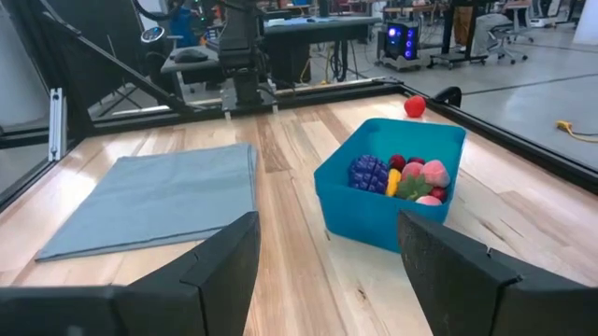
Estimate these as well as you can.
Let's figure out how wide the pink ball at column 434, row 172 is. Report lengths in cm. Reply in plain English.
The physical width of the pink ball at column 434, row 172 comes out to 2.5 centimeters.
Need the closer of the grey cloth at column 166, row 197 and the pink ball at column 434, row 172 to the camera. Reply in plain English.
Of the grey cloth at column 166, row 197 and the pink ball at column 434, row 172, the one in front from the camera's view is the pink ball.
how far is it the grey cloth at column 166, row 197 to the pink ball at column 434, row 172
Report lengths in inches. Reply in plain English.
Going straight from the grey cloth at column 166, row 197 to the pink ball at column 434, row 172 covers 13.3 inches.
